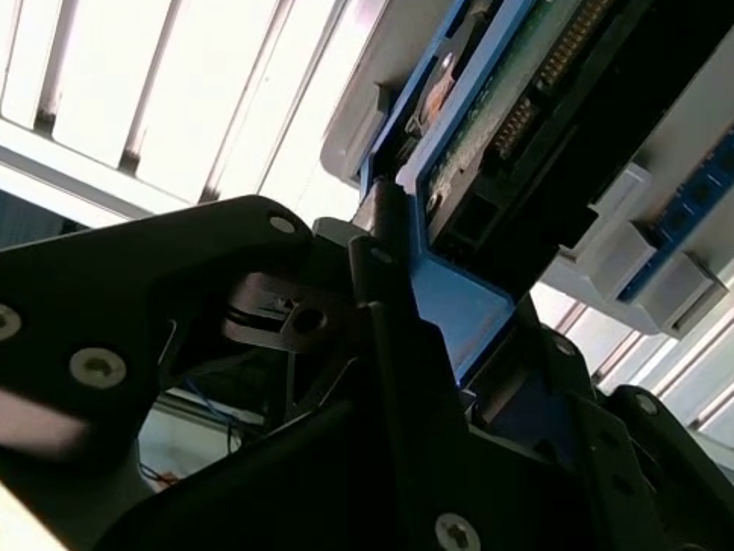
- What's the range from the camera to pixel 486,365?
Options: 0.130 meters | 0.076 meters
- 0.130 meters
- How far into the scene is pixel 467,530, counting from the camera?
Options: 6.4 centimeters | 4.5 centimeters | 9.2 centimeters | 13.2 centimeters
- 6.4 centimeters
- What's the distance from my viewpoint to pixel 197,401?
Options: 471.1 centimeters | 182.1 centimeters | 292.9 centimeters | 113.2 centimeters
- 113.2 centimeters
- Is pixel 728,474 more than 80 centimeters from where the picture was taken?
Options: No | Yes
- No
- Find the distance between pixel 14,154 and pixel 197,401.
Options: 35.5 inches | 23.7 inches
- 35.5 inches
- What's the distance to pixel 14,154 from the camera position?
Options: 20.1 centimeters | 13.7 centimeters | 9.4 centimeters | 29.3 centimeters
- 29.3 centimeters
